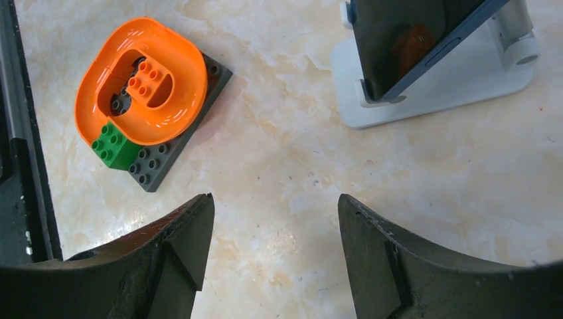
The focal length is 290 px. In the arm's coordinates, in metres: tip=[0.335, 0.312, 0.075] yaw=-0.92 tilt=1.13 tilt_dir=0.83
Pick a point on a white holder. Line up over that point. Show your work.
White holder: pixel (483, 71)
Spot straight below the gripper: (304, 208)
Gap right in the picture ≈ 0.116 m
Gap up in the picture ≈ 0.079 m
Picture right, in the arm's axes = (cos(yaw), sin(yaw)) = (cos(-0.92), sin(-0.92)) = (0.606, -0.796)
Picture up, in the arm's axes = (-sin(yaw), cos(yaw)) = (0.796, 0.606)
Move = gap right × picture right + gap up × picture up = 0.116 × (0.606, -0.796) + 0.079 × (0.796, 0.606) = (0.133, -0.044) m
New position = tip + move = (0.335, 0.312) + (0.133, -0.044) = (0.468, 0.268) m
Distance to move = √(0.133² + (-0.044)²) = 0.140 m
Lined up already (within 0.02 m)? 0.140 ≥ 0.02, so no
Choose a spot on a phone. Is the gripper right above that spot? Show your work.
Phone: pixel (409, 31)
Spot straight below the gripper: (304, 208)
Gap right in the picture ≈ 0.068 m
Gap up in the picture ≈ 0.065 m
Picture right, in the arm's axes = (cos(yaw), sin(yaw)) = (cos(-0.92), sin(-0.92)) = (0.606, -0.796)
Picture up, in the arm's axes = (-sin(yaw), cos(yaw)) = (0.796, 0.606)
Move = gap right × picture right + gap up × picture up = 0.068 × (0.606, -0.796) + 0.065 × (0.796, 0.606) = (0.093, -0.015) m
New position = tip + move = (0.335, 0.312) + (0.093, -0.015) = (0.428, 0.297) m
Distance to move = √(0.093² + (-0.015)²) = 0.094 m
Lined up (within 0.02 m)? 0.094 ≥ 0.02, so no
